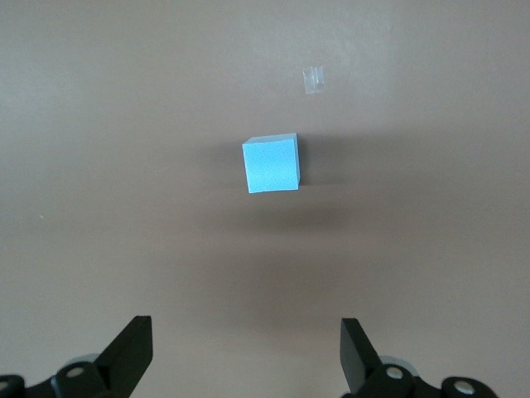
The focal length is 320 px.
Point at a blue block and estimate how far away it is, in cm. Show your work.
Pixel: (271, 155)
Opposite edges: (245, 165), (298, 161)
Size in the image = √((298 − 245)² + (165 − 161)²) = 53 px
Real size ≈ 6.3 cm
Depth = focal length × real size ÷ size in the image = 320 × 6.3 ÷ 53 = 38.0 cm
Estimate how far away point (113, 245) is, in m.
0.522
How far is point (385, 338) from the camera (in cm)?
50.6
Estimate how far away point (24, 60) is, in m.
0.441
